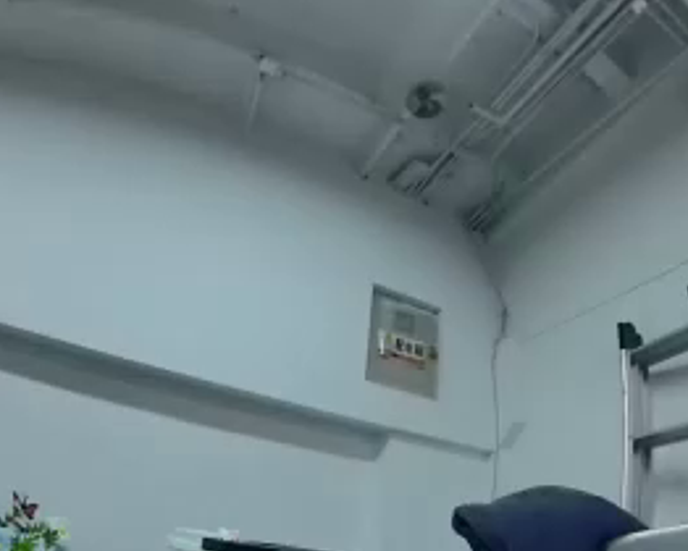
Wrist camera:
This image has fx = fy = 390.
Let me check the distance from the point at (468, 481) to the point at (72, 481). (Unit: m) 2.07 m
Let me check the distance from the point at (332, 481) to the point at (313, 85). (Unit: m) 2.11 m
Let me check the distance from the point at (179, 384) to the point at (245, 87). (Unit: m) 1.81 m
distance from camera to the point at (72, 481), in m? 1.23 m
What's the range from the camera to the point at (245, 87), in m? 2.37 m
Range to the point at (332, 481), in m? 1.76 m
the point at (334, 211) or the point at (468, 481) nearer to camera The point at (468, 481)
